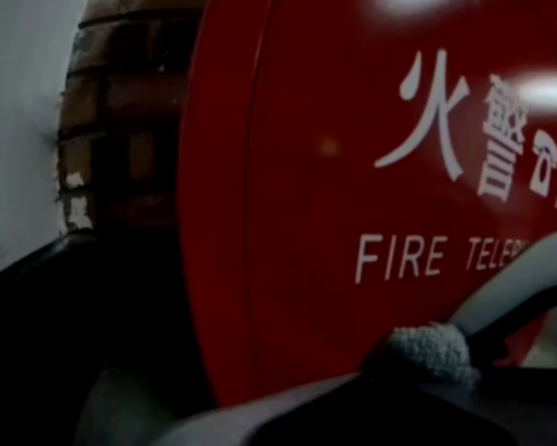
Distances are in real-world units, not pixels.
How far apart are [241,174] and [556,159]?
19.4cm

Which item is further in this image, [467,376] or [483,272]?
[483,272]

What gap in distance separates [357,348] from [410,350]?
2.4 cm

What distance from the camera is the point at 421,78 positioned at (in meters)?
0.059

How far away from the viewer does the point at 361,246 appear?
76 mm

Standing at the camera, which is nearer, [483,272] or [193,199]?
[193,199]

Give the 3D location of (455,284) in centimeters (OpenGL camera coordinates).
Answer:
(8.2, -2.8, -8.0)

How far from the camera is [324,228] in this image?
0.069m

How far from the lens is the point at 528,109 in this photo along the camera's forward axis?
0.215ft

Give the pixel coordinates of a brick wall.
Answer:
(126, 51)

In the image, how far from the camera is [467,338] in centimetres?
5.9

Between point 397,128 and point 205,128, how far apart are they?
54 mm

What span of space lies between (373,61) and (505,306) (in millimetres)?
98

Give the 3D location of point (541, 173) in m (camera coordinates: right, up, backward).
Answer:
(0.153, 0.042, -0.076)

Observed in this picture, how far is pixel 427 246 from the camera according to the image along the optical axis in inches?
2.85

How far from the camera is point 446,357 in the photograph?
0.193 ft

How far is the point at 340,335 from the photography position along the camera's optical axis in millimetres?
73
